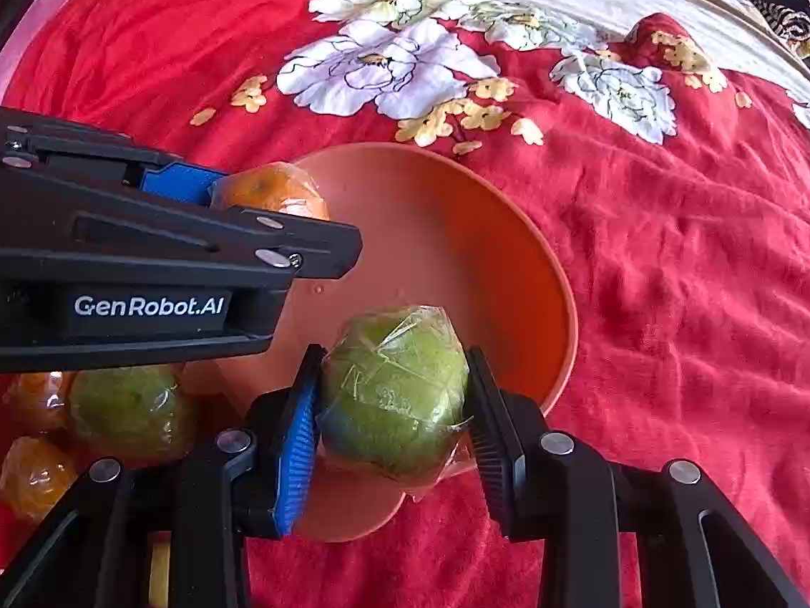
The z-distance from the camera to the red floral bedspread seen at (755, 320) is 15.5 cm.
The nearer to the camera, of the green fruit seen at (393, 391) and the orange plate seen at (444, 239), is the green fruit.
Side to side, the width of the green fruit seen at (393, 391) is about 3.3 cm.
